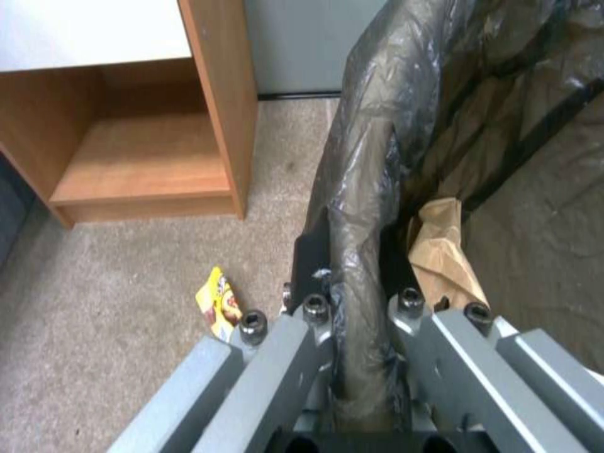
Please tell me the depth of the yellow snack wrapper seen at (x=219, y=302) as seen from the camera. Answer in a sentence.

The yellow snack wrapper seen at (x=219, y=302) appears at a camera distance of 519 millimeters.

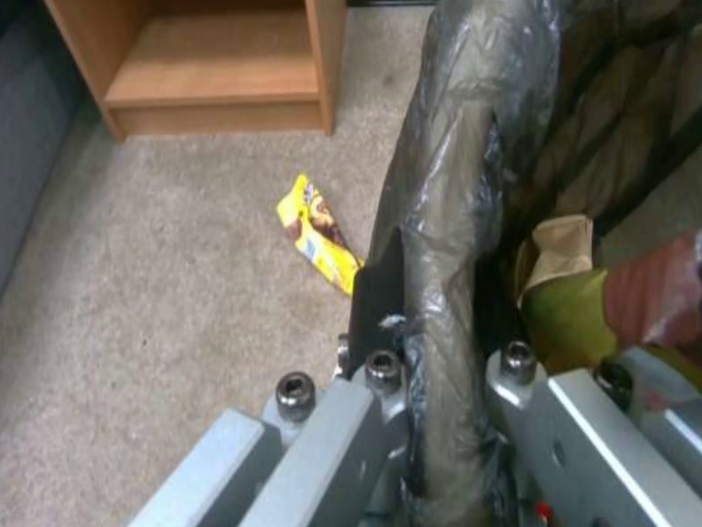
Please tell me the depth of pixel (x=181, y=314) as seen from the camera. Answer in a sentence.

Pixel (x=181, y=314) appears at a camera distance of 609 millimeters.

